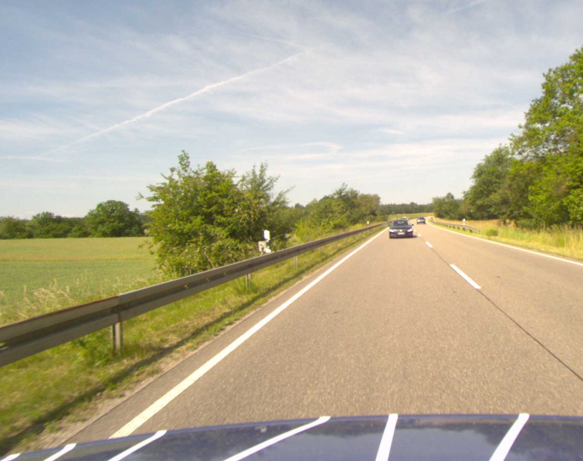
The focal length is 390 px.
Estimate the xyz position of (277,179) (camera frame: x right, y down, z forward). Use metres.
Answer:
(-0.46, -2.61, 20.70)

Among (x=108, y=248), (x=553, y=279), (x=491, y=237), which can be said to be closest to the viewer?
(x=553, y=279)

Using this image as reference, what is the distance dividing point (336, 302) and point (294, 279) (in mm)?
3478

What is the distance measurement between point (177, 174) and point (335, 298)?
44.9 ft

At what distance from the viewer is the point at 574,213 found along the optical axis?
19111 millimetres

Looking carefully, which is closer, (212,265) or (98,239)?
(212,265)

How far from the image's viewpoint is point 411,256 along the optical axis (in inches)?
615

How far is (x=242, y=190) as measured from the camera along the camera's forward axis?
1943 centimetres

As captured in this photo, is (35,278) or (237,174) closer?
(237,174)

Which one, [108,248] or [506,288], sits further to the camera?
[108,248]

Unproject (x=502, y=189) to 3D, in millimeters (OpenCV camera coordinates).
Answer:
(17834, -3479, 29552)

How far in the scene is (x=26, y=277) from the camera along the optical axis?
3434cm

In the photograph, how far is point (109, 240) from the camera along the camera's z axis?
77.4 m

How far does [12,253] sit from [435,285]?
56601 mm

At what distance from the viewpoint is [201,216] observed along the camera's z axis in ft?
62.9

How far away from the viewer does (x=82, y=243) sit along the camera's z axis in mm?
69870

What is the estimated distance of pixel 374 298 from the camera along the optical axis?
7924mm

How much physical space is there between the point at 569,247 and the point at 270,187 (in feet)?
48.7

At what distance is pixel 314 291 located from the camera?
9428 mm

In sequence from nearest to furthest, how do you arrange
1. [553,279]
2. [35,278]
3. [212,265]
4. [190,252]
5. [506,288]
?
[506,288], [553,279], [212,265], [190,252], [35,278]

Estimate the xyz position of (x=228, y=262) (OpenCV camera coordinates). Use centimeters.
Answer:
(-249, 141, 1829)

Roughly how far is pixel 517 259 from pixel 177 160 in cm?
1445

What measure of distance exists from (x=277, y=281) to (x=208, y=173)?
30.9 ft
